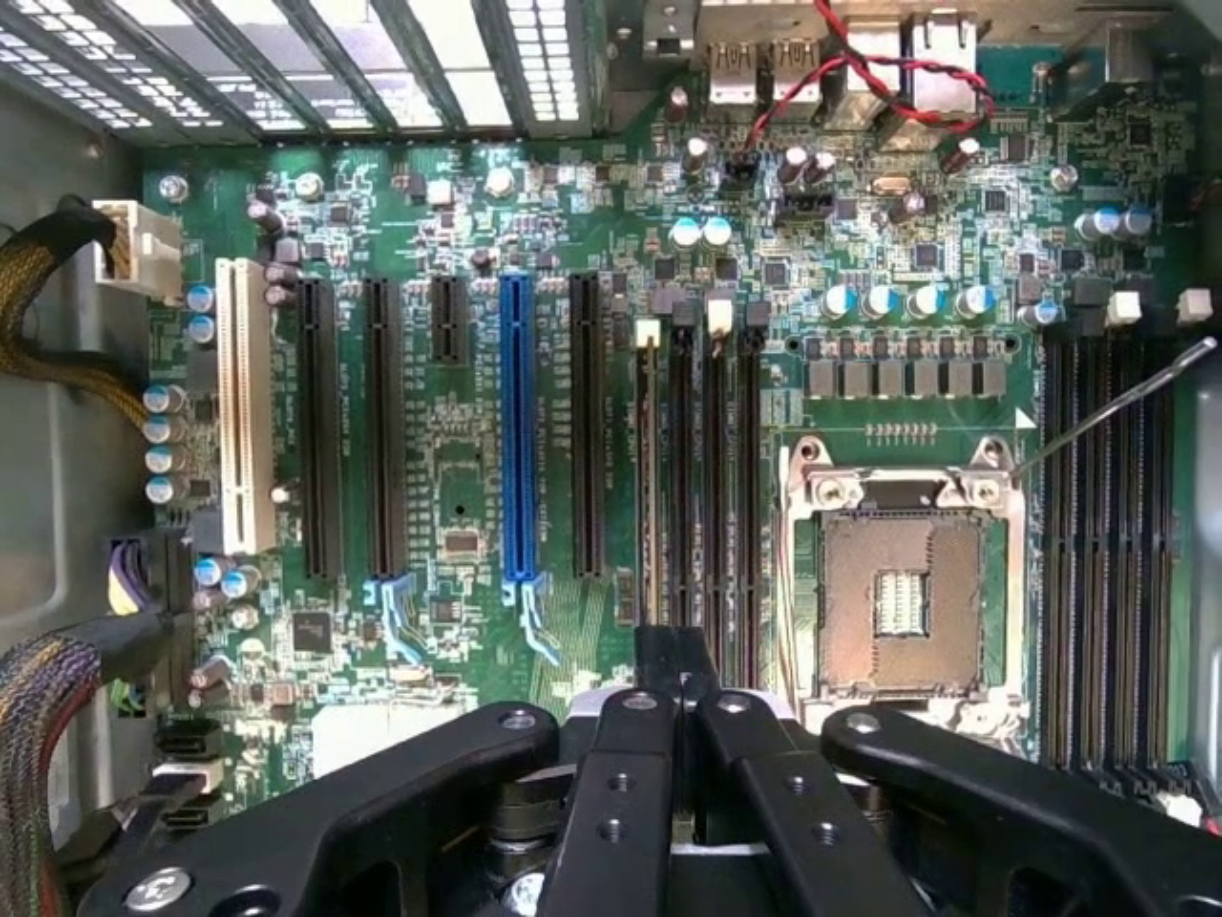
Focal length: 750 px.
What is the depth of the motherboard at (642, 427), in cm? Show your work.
True span ~ 31.6 cm
Edge pixels: (149, 453), (1188, 400)
Span in pixels = sqrt((1188 - 149)**2 + (453 - 400)**2) = 1040 px
Depth = focal length * true span / span in pixels = 750 * 31.6 / 1040 = 22.8 cm
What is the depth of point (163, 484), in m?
0.223
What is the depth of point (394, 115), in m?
0.213
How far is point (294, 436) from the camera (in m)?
0.230
